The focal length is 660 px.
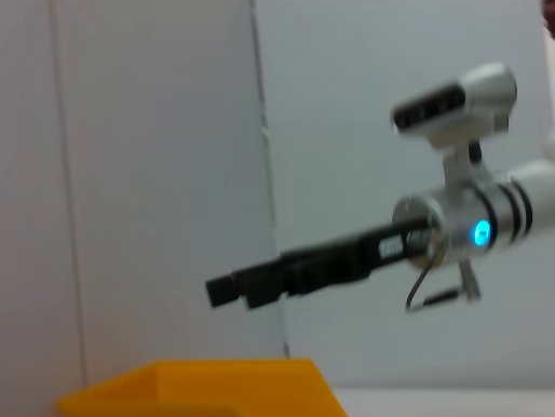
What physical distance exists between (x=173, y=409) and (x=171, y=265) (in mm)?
262

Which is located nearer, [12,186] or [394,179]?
[12,186]

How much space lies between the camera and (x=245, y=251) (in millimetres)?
913

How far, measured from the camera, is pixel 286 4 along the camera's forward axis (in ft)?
3.264

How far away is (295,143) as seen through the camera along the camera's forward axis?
988 millimetres

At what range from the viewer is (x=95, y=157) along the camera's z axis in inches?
26.46

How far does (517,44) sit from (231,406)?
2.084 feet

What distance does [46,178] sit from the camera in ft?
2.005

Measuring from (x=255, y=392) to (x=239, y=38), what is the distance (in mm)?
546

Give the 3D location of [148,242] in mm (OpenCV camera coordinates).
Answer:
(-143, 38, 730)

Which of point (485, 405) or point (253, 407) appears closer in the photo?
point (253, 407)

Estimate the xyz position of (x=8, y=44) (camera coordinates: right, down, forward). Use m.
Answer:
(-0.238, -0.145, 0.589)

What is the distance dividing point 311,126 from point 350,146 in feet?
0.222

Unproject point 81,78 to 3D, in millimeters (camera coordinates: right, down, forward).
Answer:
(-197, -131, 667)

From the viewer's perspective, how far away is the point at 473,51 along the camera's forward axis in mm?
894

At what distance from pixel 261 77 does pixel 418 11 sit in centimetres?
25.0

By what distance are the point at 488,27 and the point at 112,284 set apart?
1.948ft

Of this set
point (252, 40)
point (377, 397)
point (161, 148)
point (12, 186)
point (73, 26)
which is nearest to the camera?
point (12, 186)

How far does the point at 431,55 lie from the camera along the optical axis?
0.913 m

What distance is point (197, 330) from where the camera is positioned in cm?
79.0

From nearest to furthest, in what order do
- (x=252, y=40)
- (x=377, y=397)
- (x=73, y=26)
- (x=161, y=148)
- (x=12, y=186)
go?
(x=12, y=186) < (x=73, y=26) < (x=161, y=148) < (x=377, y=397) < (x=252, y=40)

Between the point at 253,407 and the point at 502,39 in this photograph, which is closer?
the point at 253,407

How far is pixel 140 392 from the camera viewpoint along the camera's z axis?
2.147 feet
